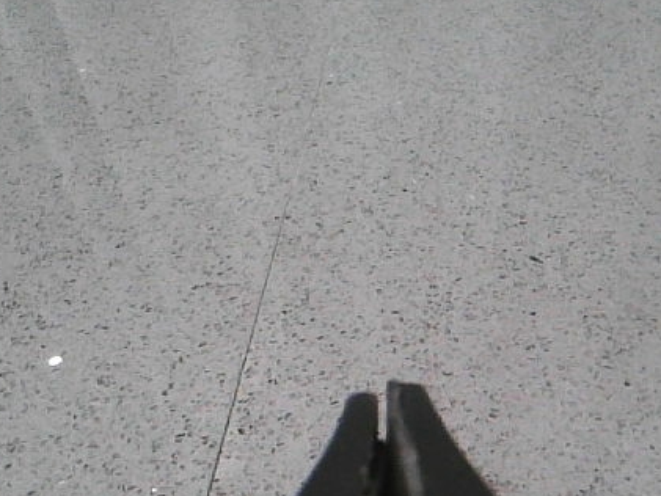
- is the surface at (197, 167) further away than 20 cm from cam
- yep
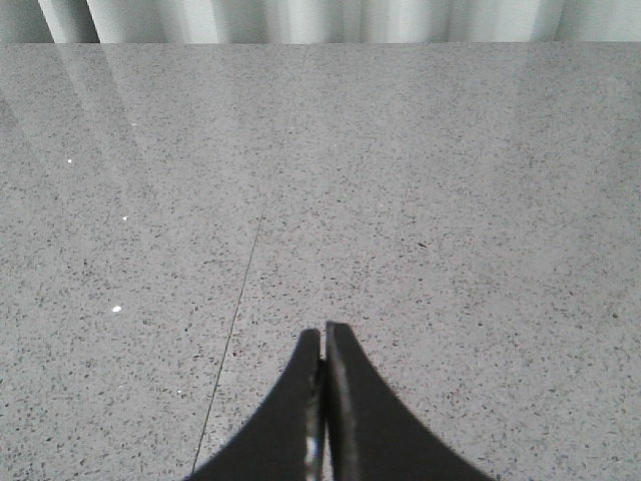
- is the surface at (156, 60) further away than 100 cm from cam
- nope
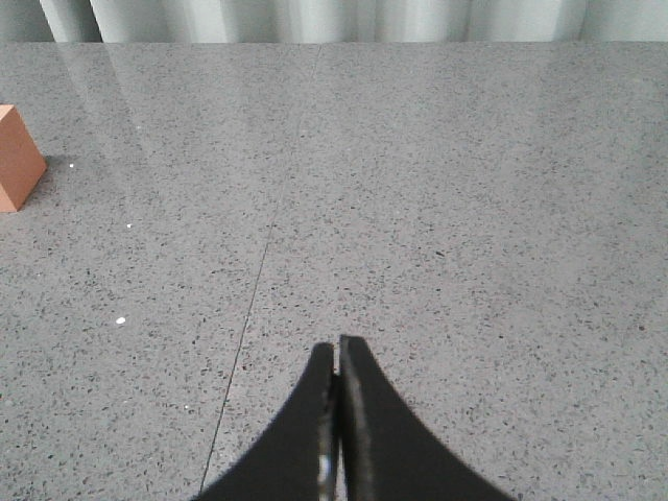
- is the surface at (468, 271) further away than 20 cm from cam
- yep
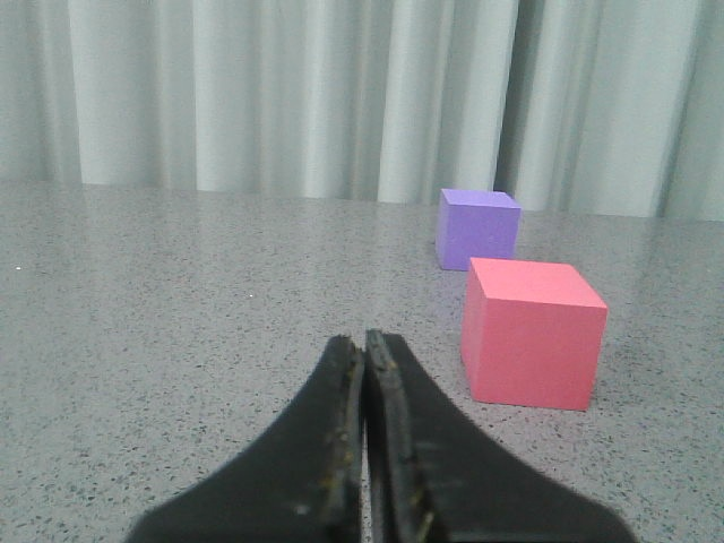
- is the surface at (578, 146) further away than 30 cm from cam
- yep
